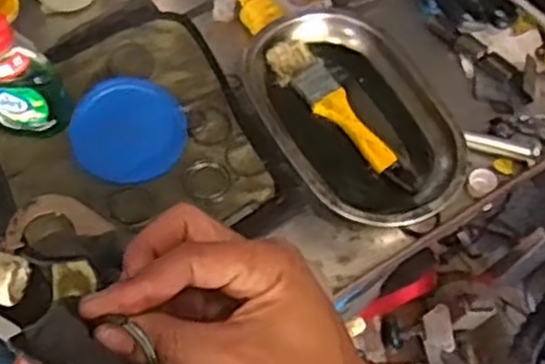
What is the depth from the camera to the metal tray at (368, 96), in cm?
67.8
